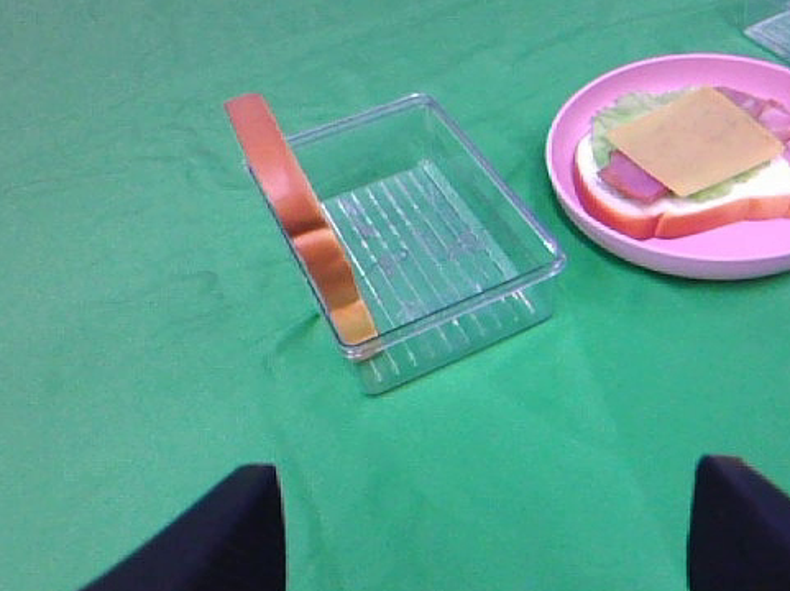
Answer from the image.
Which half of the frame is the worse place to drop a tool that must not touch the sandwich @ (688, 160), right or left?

right

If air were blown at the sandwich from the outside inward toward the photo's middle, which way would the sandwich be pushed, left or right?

left

